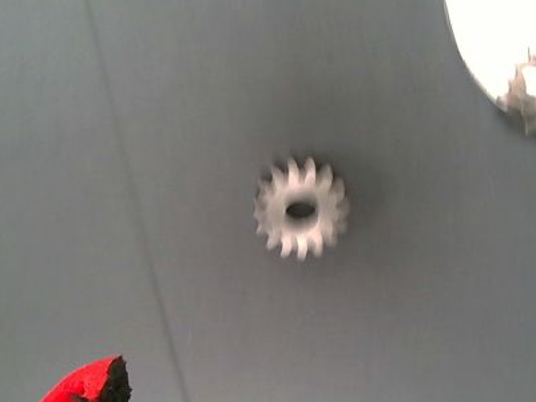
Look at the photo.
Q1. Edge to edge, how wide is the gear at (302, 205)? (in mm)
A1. Somewhere near 44 mm.

